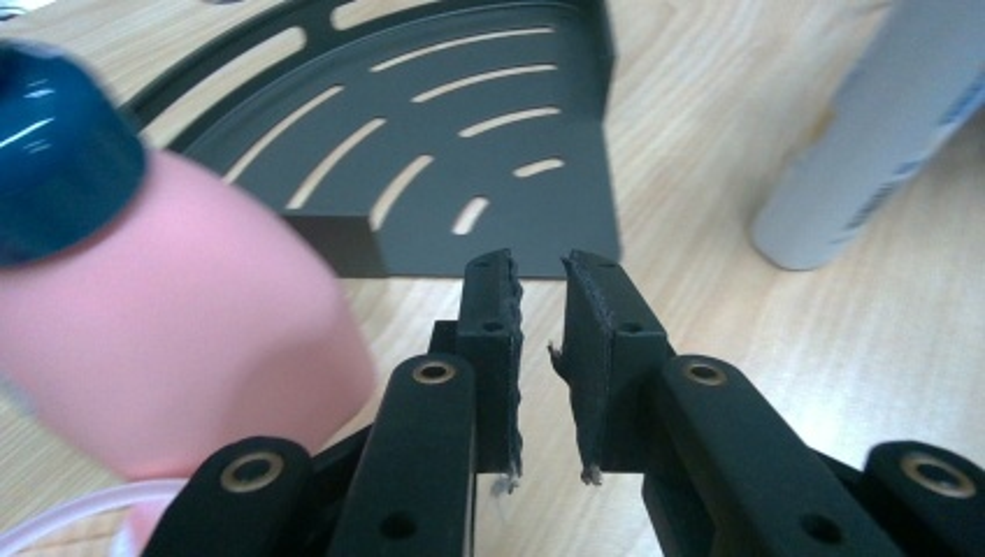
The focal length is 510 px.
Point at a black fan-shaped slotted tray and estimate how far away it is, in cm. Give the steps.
Pixel: (465, 140)
Edges: (159, 140), (602, 140)
Size in the image = 602 − 159 = 443 px
True size ≈ 22.1 cm
Distance from the camera = focal length × true size / size in the image = 510 × 22.1 / 443 = 25.4 cm
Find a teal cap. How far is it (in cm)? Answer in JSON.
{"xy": [59, 161], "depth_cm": 8.5}
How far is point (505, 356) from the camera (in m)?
0.078
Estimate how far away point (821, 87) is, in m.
0.288
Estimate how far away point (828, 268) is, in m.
0.217
